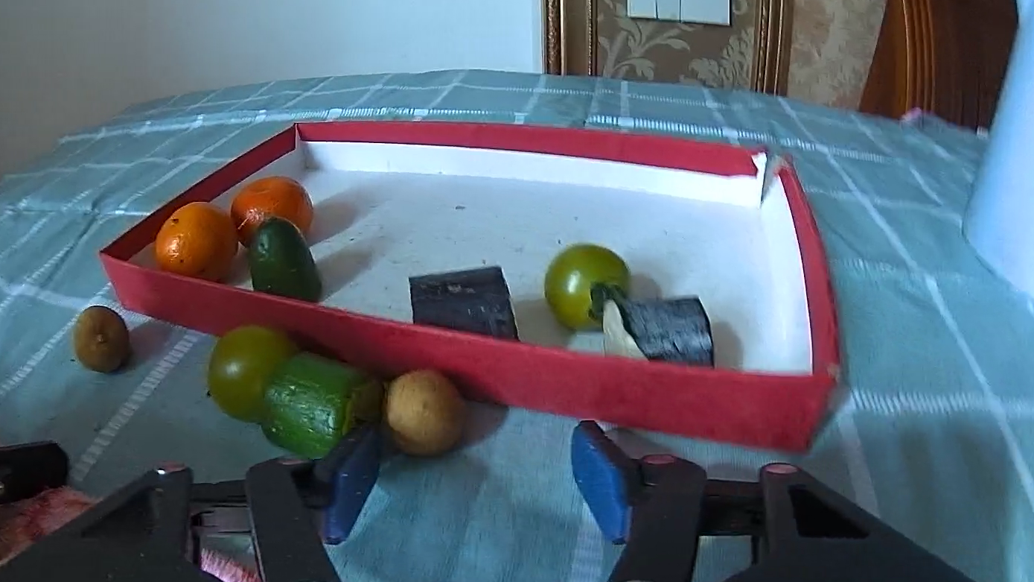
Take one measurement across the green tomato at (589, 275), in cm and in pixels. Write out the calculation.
Real span ~ 3.2 cm
Opposite edges: (556, 317), (610, 251)
Span in pixels = sqrt((610 - 556)**2 + (317 - 251)**2) = 85 px
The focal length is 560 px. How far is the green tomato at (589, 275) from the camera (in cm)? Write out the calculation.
Depth = focal length * real span / span in pixels = 560 * 3.2 / 85 = 21.1 cm
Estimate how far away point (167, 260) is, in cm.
23.5
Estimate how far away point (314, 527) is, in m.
0.07
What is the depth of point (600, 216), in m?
0.29
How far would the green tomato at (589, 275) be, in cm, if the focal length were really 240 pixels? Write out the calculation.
Depth = focal length * real span / span in pixels = 240 * 3.2 / 85 = 9.0 cm
